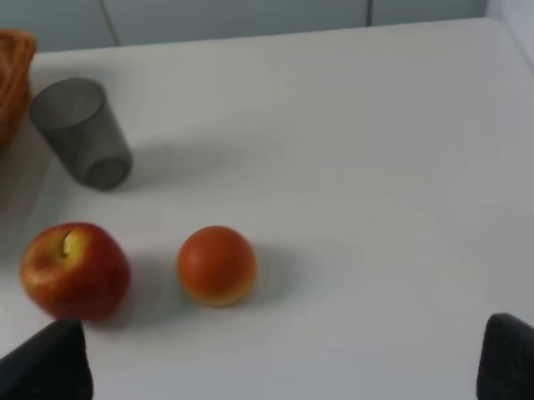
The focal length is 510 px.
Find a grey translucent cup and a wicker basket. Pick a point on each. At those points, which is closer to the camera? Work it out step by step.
Grey translucent cup: pixel (71, 112), depth ≈ 50.0 cm
Wicker basket: pixel (17, 43), depth ≈ 57.9 cm
Comparison: 50.0 < 57.9
Closer: grey translucent cup
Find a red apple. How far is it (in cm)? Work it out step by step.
Pixel: (75, 271)
Opposite edges: (39, 235), (113, 310)
Size in pixels = √((113 − 39)² + (310 − 235)²) = 105 px
Physical size ≈ 8.3 cm
Depth = focal length × physical size ÷ size in pixels = 510 × 8.3 ÷ 105 = 40.3 cm
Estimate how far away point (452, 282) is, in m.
0.437
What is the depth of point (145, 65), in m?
0.650
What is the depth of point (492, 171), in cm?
50.7
